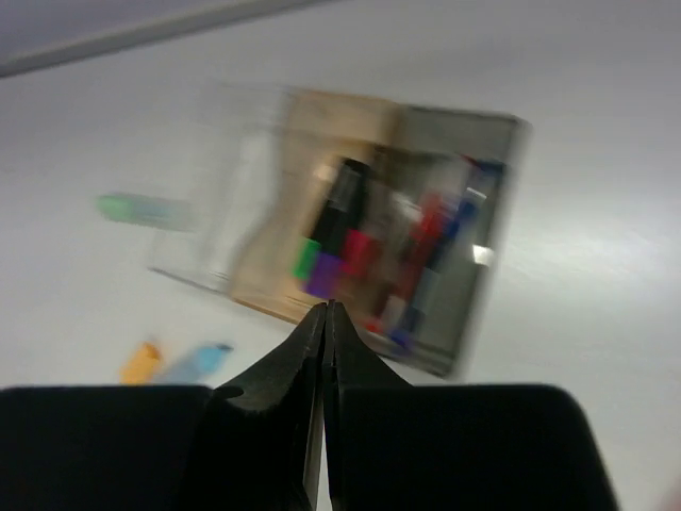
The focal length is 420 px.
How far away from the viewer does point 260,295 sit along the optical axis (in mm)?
342

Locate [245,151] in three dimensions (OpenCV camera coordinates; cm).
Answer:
(-8.8, -9.7, 38.0)

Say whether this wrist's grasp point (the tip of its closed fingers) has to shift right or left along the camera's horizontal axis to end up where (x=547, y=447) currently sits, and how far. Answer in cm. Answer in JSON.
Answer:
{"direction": "right", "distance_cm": 2.0}

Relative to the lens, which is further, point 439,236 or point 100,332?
point 100,332

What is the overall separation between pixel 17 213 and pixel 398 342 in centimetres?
45.4

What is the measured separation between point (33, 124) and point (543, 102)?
0.542 metres

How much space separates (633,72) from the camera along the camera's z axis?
285mm

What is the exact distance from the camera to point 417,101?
33.4 cm

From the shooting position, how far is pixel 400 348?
304mm

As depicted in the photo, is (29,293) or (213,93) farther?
(29,293)

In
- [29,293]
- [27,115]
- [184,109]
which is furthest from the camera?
[27,115]

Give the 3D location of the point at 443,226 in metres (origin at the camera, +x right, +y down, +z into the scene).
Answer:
(0.073, -0.024, 0.307)

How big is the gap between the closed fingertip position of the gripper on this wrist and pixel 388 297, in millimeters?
166

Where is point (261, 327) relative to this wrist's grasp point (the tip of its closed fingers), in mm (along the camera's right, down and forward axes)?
(-62, 37, 197)

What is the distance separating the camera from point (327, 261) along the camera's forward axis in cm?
30.6

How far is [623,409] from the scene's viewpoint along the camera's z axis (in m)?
0.256

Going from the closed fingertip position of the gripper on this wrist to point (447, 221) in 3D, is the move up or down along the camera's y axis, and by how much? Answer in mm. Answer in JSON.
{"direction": "up", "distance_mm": 46}

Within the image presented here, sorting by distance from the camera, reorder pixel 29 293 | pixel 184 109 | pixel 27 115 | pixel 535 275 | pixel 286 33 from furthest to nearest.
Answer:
pixel 27 115 > pixel 29 293 > pixel 184 109 > pixel 286 33 > pixel 535 275

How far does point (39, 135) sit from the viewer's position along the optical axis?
1.574 ft

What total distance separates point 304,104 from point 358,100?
0.154 ft

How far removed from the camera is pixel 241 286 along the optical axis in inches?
13.97

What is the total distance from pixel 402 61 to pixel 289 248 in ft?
0.589

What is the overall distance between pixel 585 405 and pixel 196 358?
0.293m

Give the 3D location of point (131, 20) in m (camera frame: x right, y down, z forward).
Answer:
(-0.236, -0.266, 0.465)

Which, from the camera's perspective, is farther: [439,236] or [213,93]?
[213,93]

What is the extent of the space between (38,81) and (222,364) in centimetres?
42.5

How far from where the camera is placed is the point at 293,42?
0.384 metres
